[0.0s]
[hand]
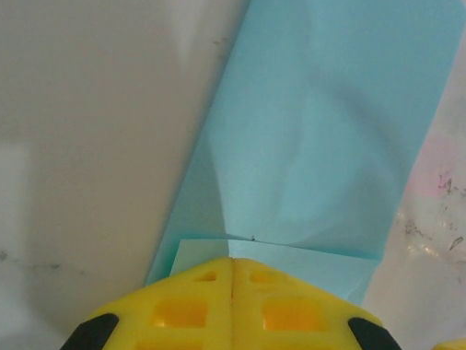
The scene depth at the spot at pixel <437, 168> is 15.5 centimeters.
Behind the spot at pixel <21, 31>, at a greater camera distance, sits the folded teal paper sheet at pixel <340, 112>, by 5.2 centimeters.
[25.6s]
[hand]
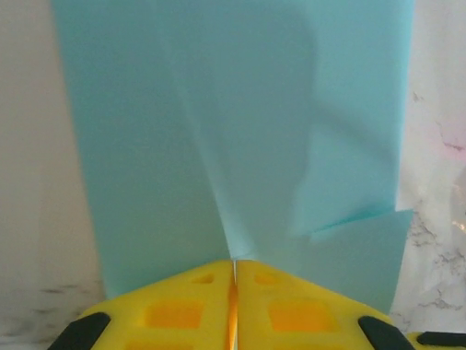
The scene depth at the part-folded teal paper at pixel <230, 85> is 8.2 centimeters.
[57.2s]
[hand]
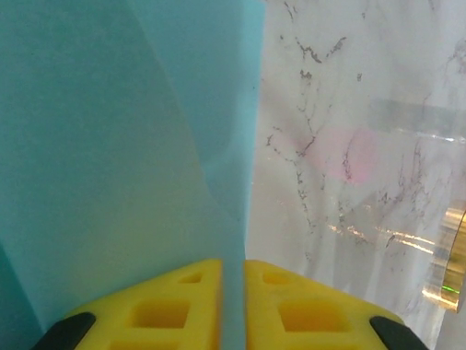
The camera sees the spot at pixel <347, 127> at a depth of 14.1 centimeters.
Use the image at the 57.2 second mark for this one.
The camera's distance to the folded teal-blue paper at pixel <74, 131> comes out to 6.0 centimeters.
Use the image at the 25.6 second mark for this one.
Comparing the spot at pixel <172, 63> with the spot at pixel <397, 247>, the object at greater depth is the spot at pixel <397, 247>.
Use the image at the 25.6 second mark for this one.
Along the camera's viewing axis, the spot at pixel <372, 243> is 12.7 centimeters out.
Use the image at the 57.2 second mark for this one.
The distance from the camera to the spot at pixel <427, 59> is 20.0 centimeters.
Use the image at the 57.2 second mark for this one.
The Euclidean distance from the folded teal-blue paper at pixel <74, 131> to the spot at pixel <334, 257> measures 13.3 centimeters.
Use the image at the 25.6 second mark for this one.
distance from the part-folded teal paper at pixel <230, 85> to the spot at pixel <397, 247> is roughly 9.7 centimeters
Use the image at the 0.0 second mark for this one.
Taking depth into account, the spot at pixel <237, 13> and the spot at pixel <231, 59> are 1.0 centimeters apart.
